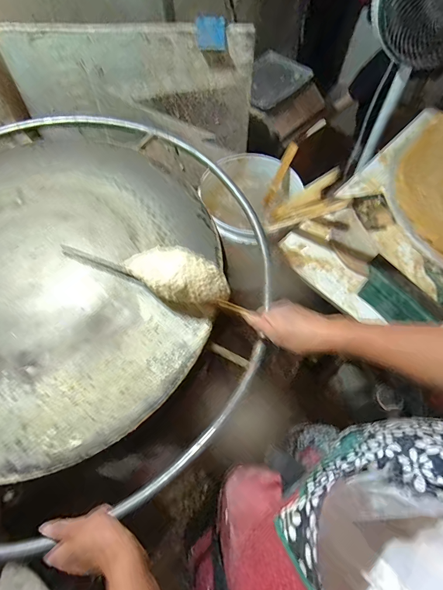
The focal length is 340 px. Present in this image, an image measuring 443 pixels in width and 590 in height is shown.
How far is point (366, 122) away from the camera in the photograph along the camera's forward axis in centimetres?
122.7

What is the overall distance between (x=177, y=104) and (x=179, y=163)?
193 mm

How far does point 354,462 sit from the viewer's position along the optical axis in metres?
0.235

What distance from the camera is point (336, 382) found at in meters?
1.315

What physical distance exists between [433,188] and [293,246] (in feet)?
1.384

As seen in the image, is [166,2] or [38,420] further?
[166,2]

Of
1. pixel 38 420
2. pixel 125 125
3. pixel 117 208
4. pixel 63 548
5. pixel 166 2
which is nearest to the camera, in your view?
pixel 63 548

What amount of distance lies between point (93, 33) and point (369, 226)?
80.2 centimetres

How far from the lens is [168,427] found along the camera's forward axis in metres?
1.284

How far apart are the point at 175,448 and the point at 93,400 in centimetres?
88.9

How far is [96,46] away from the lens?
31.77 inches

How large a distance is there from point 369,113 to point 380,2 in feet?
1.315

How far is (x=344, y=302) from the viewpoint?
75.0 centimetres

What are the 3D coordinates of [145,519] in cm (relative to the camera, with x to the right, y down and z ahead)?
(-24.4, 72.0, 108.7)

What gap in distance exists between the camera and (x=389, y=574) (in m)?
0.182

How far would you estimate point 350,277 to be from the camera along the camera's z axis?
2.557ft

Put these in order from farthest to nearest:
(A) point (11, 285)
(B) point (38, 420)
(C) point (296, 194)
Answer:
(C) point (296, 194) > (A) point (11, 285) > (B) point (38, 420)

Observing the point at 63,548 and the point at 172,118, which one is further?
the point at 172,118

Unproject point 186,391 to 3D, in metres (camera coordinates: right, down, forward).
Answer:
(-0.128, 0.356, 1.249)

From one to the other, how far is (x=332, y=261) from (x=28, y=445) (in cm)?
68.6

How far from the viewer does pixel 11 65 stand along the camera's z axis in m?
0.831

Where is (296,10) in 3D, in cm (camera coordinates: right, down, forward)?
(38.1, -144.2, 172.1)

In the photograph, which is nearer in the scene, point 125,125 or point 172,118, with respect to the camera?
point 125,125
